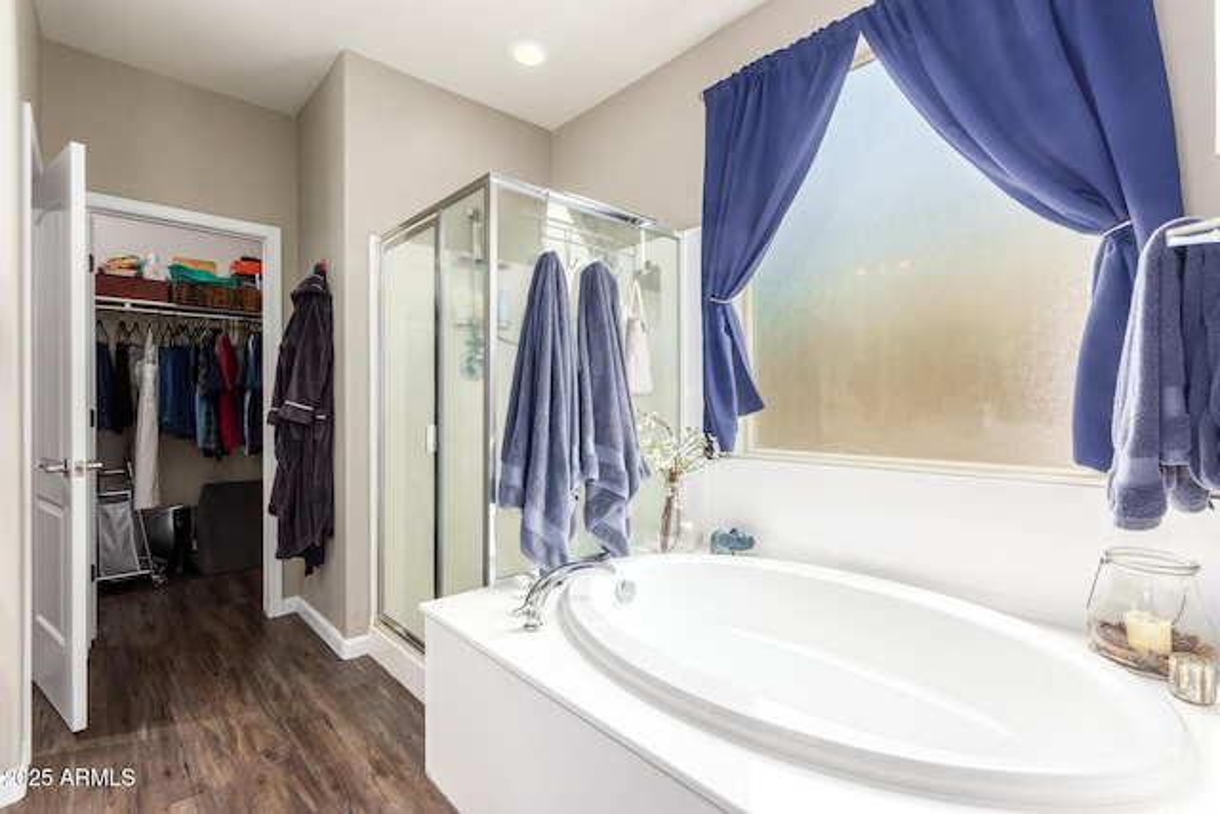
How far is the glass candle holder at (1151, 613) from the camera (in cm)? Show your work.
Endpoints: (1151, 549), (1151, 675)
Actual size ≈ 28.5 cm
Size in the image = 675 - 549 = 126 px
Focal length ≈ 580 px
Depth = focal length * actual size / size in the image = 580 * 28.5 / 126 = 131.2 cm
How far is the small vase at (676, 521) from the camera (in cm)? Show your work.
Endpoints: (673, 474), (672, 551)
Actual size ≈ 32.1 cm
Size in the image = sqrt((673 - 672)^2 + (551 - 474)^2) = 77 px
Depth = focal length * actual size / size in the image = 580 * 32.1 / 77 = 241.8 cm
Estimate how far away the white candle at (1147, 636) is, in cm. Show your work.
Endpoints: (1124, 632), (1172, 632)
Actual size ≈ 10.5 cm
Size in the image = 1172 - 1124 = 48 px
Depth = focal length * actual size / size in the image = 580 * 10.5 / 48 = 126.9 cm
